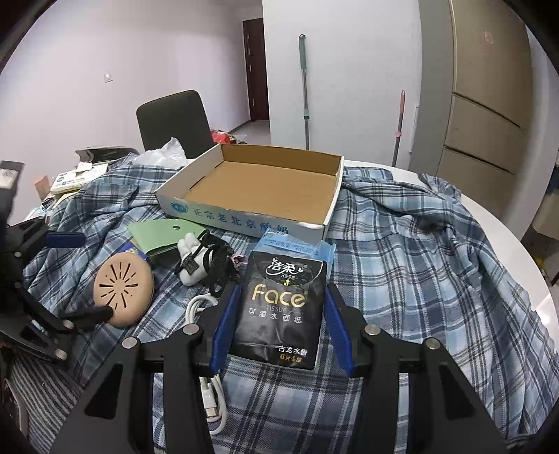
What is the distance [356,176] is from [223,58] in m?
3.416

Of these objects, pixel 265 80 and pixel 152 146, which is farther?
pixel 265 80

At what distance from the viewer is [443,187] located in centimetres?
31.1

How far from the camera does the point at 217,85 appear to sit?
251.2 cm

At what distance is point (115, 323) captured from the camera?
154 mm

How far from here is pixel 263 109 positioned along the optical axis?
359.0cm

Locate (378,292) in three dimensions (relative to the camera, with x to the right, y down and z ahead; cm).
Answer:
(9.7, 5.8, 18.7)

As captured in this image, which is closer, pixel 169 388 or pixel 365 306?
pixel 169 388

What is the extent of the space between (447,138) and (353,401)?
1.001 meters

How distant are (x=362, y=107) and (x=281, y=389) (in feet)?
4.514

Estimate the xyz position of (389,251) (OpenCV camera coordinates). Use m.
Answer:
(0.126, 0.020, 0.219)

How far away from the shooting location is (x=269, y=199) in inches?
12.16

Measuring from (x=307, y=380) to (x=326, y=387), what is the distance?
0.051 feet

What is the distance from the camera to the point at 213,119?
2.683 meters

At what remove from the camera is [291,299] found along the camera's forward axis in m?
0.109

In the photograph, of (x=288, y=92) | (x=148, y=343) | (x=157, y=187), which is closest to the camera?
(x=148, y=343)

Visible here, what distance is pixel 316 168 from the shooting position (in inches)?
14.12
